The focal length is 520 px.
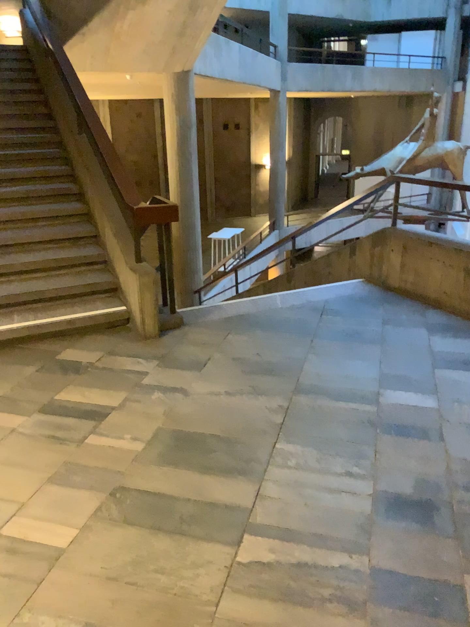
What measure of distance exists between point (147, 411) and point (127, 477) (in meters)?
0.55

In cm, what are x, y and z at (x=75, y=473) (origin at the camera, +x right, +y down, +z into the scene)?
(-69, 73, 228)

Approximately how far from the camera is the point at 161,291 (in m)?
3.86

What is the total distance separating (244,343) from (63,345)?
1249mm

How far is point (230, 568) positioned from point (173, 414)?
1.06 meters

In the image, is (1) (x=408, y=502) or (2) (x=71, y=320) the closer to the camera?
(1) (x=408, y=502)

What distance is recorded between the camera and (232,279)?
4.88 meters

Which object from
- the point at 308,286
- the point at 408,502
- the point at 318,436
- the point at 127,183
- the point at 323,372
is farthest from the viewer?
the point at 308,286

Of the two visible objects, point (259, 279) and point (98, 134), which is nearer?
point (98, 134)

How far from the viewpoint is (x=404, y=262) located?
4398 mm

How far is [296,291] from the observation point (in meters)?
4.60

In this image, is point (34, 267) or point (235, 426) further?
point (34, 267)

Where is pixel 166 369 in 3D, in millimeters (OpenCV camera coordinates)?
(-419, 392, 3223)

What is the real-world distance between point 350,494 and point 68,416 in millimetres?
1489

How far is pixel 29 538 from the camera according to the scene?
1923 millimetres

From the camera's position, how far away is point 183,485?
2.19 m

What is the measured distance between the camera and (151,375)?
10.4 feet

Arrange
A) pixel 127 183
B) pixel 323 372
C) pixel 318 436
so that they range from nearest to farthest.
pixel 318 436
pixel 323 372
pixel 127 183

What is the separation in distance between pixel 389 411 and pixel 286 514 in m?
0.94

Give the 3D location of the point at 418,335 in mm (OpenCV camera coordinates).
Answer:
(1269, 199, 3574)

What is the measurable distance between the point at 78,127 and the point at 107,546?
12.3ft

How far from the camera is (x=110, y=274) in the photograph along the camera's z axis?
13.5 ft

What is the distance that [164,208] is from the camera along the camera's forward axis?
3533mm
